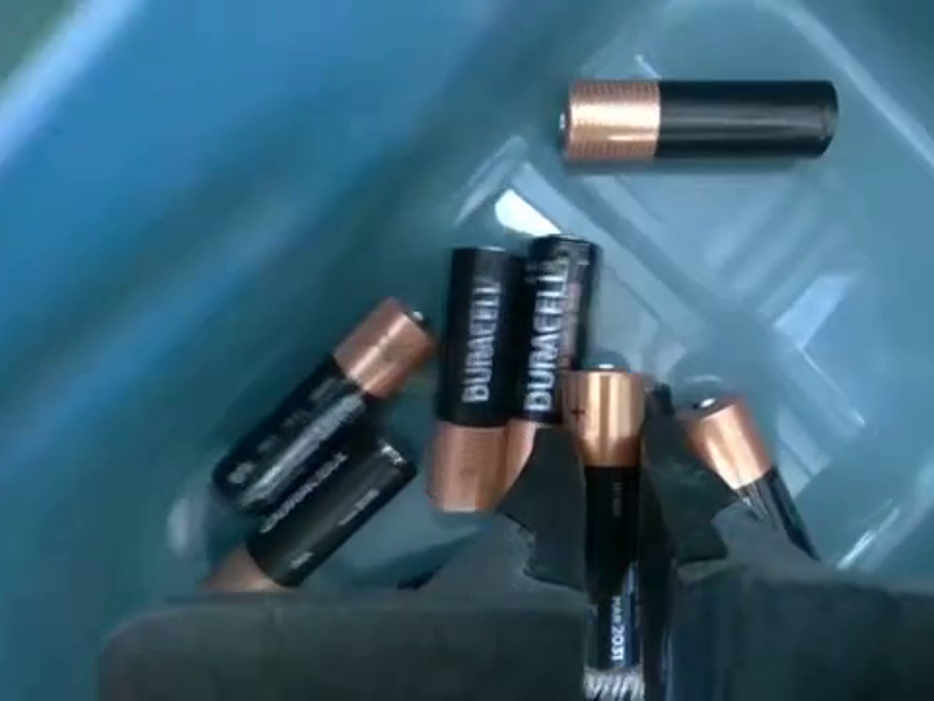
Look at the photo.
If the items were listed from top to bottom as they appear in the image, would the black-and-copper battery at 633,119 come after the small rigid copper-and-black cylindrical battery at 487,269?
no

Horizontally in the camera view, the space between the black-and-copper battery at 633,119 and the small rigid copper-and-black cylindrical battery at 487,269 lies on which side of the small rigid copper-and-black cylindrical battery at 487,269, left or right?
right

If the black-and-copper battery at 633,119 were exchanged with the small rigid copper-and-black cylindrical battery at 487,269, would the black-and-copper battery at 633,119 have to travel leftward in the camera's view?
yes

